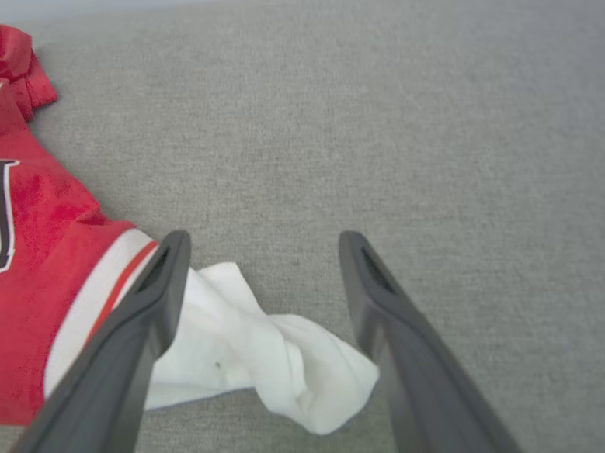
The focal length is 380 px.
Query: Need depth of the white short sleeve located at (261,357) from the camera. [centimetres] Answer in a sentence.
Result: The z-distance from the camera to the white short sleeve located at (261,357) is 13.7 centimetres.
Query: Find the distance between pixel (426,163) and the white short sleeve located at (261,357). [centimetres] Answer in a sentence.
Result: Taking depth into account, pixel (426,163) and the white short sleeve located at (261,357) are 14.2 centimetres apart.
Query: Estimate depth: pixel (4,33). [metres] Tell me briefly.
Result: The distance between the lens and pixel (4,33) is 0.248 metres.
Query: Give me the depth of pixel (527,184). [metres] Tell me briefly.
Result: Pixel (527,184) is at a depth of 0.213 metres.
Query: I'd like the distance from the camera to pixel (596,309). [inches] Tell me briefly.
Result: Measured from the camera, pixel (596,309) is 7.1 inches away.
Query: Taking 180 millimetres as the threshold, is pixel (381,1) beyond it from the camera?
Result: Yep
